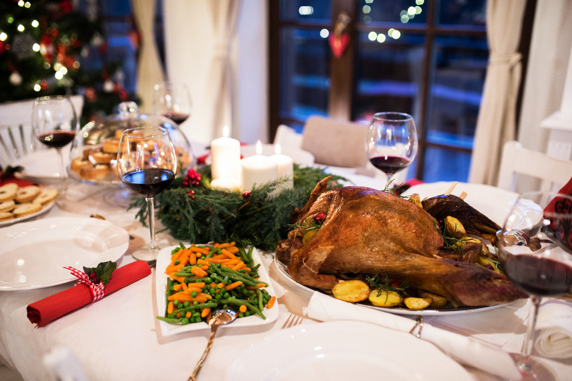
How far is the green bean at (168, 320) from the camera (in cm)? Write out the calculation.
Endpoints: (156, 317), (181, 321)
True size ≈ 4.9 cm
Size in the image = √((181 - 156)² + (321 - 317)²) = 25 px
Focal length ≈ 440 px
Distance from the camera = focal length × true size / size in the image = 440 × 4.9 / 25 = 86.2 cm
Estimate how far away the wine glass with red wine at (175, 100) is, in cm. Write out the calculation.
Endpoints: (177, 83), (177, 124)
True size ≈ 18.6 cm
Size in the image = 124 - 83 = 41 px
Distance from the camera = focal length × true size / size in the image = 440 × 18.6 / 41 = 199.6 cm
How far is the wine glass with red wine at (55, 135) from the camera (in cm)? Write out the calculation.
Endpoints: (60, 96), (60, 197)
True size ≈ 35.6 cm
Size in the image = 197 - 96 = 101 px
Distance from the camera = focal length × true size / size in the image = 440 × 35.6 / 101 = 155.1 cm
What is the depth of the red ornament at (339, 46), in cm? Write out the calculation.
Endpoints: (340, 34), (340, 56)
True size ≈ 18.2 cm
Size in the image = 56 - 34 = 22 px
Distance from the camera = focal length × true size / size in the image = 440 × 18.2 / 22 = 364.0 cm
